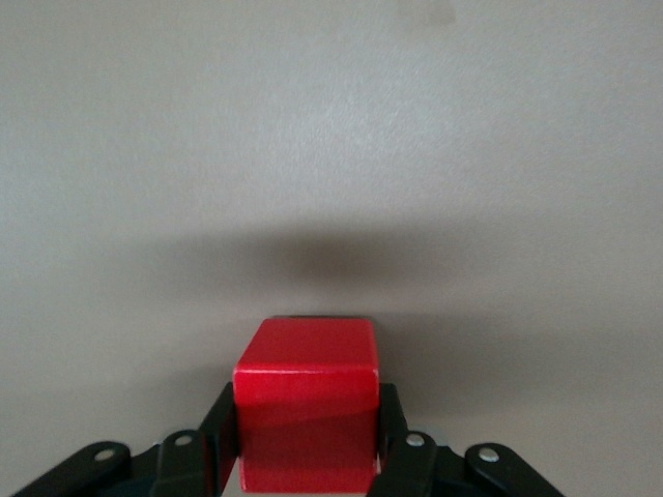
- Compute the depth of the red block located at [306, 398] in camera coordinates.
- ~13.0 centimeters
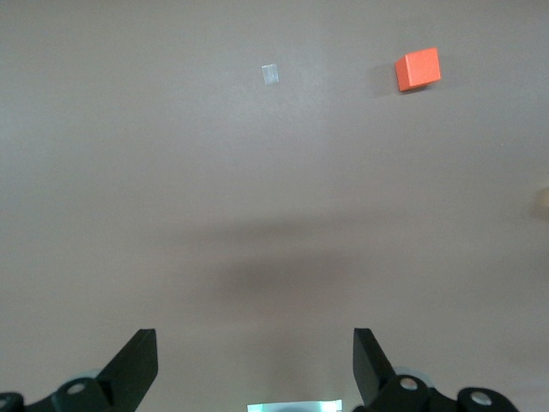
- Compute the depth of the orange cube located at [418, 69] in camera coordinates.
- ~51.6 centimeters
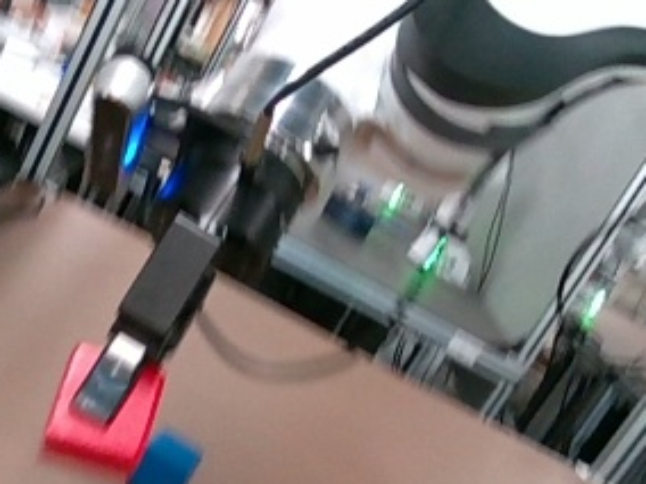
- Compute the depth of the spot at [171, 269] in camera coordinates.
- ~55.7 centimeters
